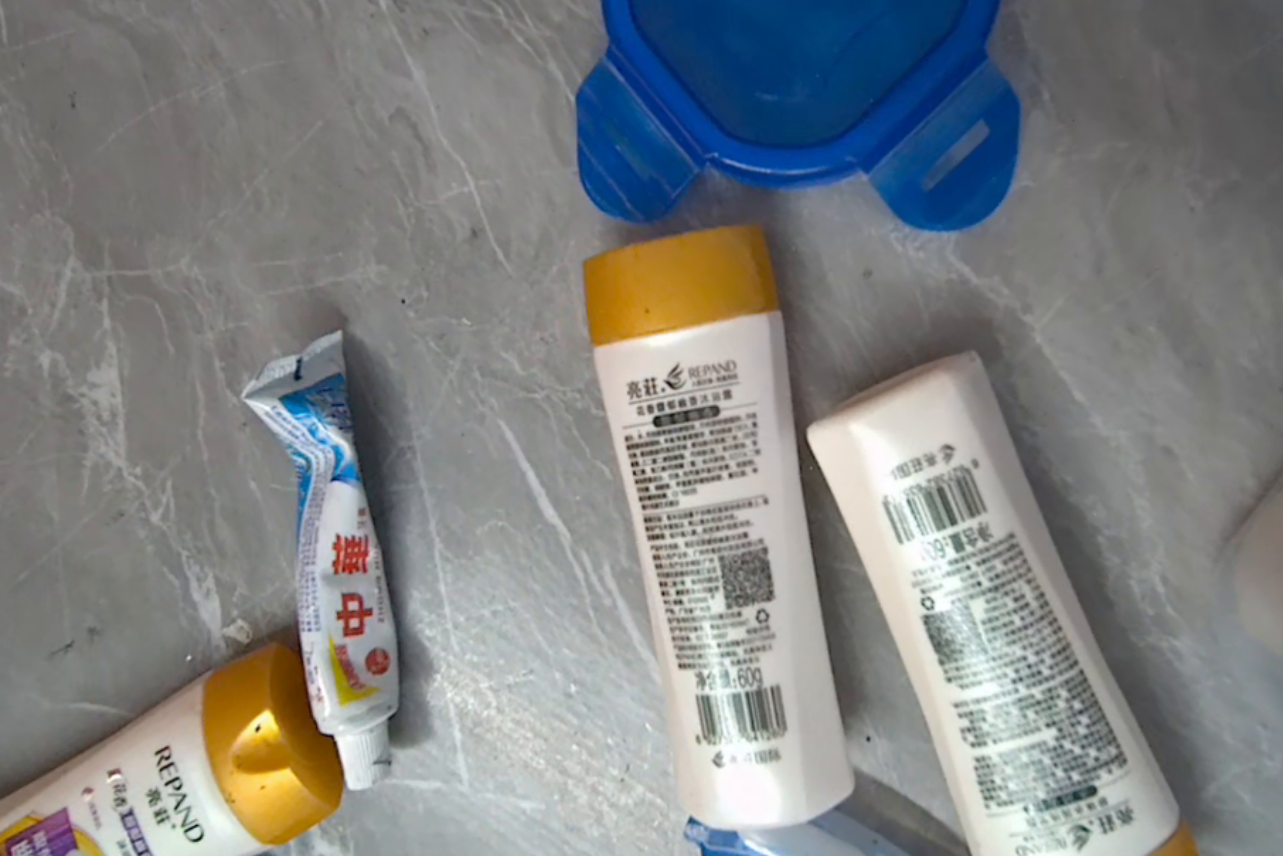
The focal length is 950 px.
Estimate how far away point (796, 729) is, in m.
0.20
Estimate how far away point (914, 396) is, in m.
0.19
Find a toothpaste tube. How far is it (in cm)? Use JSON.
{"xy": [349, 634], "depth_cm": 22.7}
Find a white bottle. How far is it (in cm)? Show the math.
Pixel: (688, 345)
Opposite edges: (639, 544), (805, 518)
Size in pixels = √((805 - 639)² + (544 - 518)²) = 168 px
Actual size ≈ 3.6 cm
Depth = focal length × actual size / size in pixels = 950 × 3.6 / 168 = 20.4 cm
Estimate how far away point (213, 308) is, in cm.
24.5
